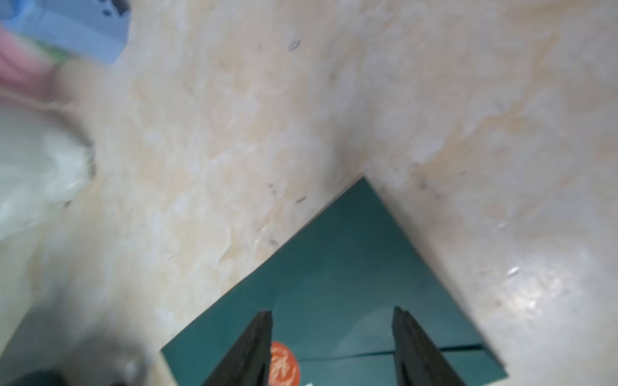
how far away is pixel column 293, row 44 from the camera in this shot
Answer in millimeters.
148 mm
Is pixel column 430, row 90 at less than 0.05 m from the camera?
No
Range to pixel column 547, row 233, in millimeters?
101 mm
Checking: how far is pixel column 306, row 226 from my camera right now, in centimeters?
15.1 cm
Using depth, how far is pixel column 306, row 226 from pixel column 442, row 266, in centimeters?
7.7 cm
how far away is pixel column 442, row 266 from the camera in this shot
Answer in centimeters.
12.0 cm
